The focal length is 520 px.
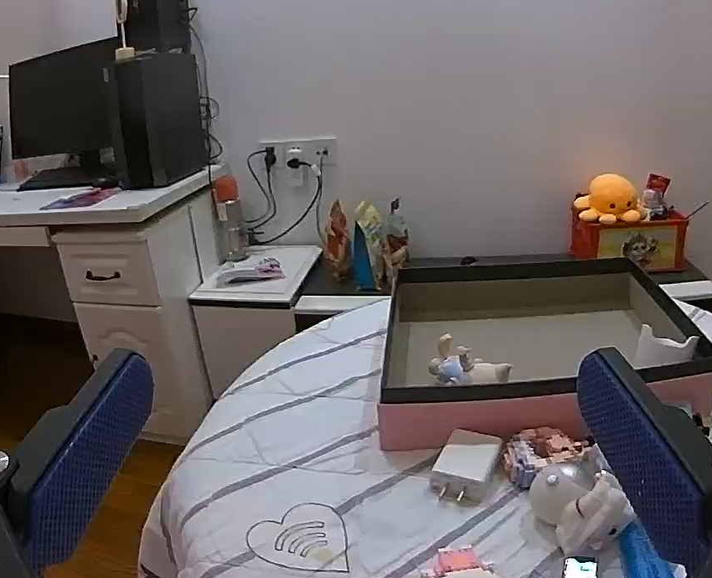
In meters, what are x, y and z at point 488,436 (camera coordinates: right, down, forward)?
(0.096, 0.111, 0.363)

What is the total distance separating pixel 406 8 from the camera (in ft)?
4.38

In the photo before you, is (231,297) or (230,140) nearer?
(231,297)

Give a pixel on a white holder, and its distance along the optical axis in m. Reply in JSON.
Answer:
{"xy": [662, 343], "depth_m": 0.378}

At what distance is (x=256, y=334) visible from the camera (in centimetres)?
138.6

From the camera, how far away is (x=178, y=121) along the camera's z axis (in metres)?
1.36

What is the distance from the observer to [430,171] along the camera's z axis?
1518 millimetres

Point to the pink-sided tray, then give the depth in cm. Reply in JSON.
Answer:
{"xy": [541, 348], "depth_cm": 49.5}

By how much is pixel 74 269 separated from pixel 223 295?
1.354ft

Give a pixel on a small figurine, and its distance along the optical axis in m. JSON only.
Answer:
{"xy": [461, 364], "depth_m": 0.412}

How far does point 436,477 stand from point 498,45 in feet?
4.42

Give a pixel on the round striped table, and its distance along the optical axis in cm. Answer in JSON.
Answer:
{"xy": [290, 448], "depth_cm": 39.4}

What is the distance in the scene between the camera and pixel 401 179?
1542mm

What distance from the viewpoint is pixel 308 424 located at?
1.384ft

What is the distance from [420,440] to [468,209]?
1.25 m

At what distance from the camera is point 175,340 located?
131.1 cm

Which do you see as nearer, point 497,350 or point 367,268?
point 497,350

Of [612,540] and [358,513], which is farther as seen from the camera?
[358,513]

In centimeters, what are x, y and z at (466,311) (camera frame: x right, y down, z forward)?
(12.5, 2.7, 57.9)

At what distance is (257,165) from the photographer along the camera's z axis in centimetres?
158.3

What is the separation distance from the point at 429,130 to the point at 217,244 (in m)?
0.73
